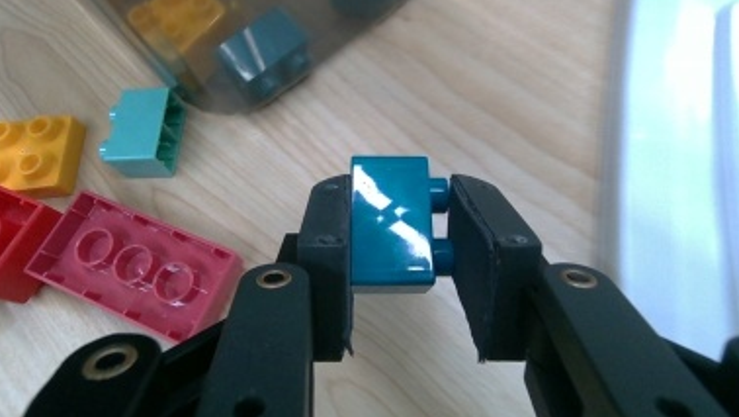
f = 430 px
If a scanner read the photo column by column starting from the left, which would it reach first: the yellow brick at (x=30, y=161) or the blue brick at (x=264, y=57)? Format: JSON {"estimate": "the yellow brick"}
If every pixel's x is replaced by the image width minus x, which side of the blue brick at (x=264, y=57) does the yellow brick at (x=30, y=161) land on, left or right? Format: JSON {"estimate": "right"}
